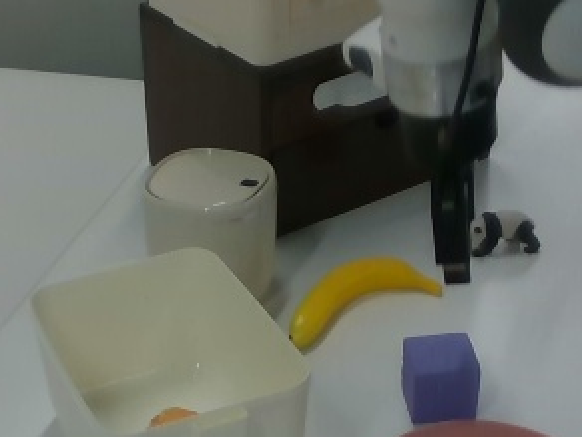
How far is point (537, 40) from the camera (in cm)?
77.0
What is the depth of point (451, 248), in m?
0.979
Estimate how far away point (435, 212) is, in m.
0.945
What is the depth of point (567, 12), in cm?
75.0
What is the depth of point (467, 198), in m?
0.978
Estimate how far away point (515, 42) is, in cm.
78.6
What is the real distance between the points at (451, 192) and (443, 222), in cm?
2.5
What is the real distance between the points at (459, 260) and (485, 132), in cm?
10.2
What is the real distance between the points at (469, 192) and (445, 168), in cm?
4.0
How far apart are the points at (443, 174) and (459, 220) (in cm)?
4.0
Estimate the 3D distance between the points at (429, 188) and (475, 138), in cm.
6.6
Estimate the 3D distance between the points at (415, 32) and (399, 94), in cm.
5.9
